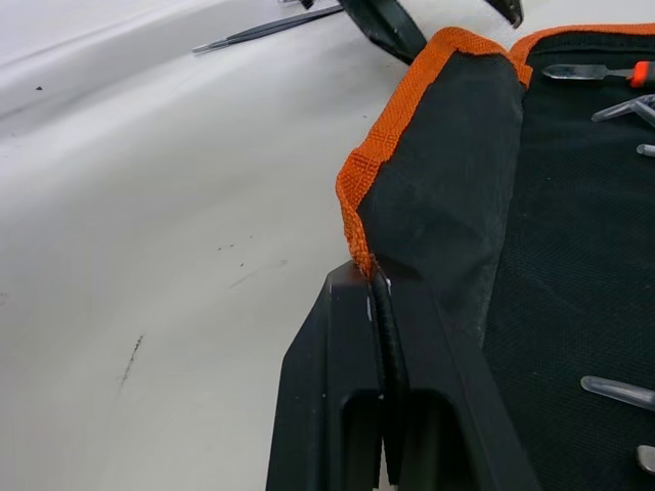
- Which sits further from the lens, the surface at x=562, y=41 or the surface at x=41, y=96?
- the surface at x=41, y=96
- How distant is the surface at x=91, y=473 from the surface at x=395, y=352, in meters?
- approximately 0.088 m
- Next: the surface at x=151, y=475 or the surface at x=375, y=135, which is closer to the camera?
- the surface at x=151, y=475
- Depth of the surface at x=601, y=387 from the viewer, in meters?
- approximately 0.108 m
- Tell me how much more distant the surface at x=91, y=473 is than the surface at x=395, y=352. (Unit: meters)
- approximately 0.037 m
